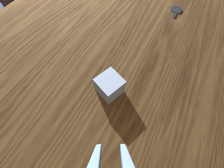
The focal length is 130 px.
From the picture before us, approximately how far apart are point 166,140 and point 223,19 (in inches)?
13.03

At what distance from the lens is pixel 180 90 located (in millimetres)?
232

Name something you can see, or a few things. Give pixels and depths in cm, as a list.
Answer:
- cube [109,85]: 19.5 cm
- key [176,10]: 32.9 cm

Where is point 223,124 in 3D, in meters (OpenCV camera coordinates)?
(0.175, 0.063, 0.206)

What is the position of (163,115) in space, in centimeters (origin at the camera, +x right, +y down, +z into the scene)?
(8.3, 5.1, 21.2)

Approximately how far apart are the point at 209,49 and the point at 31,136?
0.37m

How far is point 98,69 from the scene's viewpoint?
252 millimetres

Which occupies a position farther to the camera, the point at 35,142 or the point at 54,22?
the point at 54,22

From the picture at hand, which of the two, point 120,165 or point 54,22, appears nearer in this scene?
point 120,165

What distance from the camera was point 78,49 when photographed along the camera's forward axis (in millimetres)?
273

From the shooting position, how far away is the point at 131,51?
272mm

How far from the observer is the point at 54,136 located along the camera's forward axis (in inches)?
7.72

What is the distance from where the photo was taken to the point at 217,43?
0.933ft

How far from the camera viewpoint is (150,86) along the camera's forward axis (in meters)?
0.24

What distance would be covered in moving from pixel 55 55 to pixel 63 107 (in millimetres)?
115

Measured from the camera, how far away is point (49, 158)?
183mm

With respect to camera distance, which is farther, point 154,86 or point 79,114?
point 154,86

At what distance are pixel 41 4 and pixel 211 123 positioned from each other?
17.85 inches
